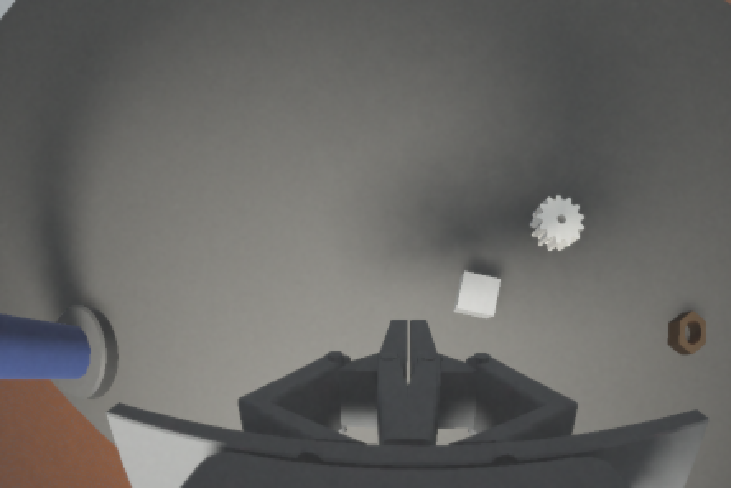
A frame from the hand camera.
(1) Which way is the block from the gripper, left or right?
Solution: Right.
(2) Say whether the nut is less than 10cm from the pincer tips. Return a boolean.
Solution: False
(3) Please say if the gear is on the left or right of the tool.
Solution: Right.
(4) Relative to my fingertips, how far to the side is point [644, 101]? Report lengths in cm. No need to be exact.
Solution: Right: 25cm.
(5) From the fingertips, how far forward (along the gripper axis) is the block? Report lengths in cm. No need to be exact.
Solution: Approximately 11cm.
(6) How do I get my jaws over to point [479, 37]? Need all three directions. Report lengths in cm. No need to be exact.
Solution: Right: 7cm, up: 23cm, forward: 23cm.
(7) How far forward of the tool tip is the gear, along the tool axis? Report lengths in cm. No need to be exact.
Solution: Approximately 13cm.
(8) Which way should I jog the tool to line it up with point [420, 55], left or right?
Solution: Right.
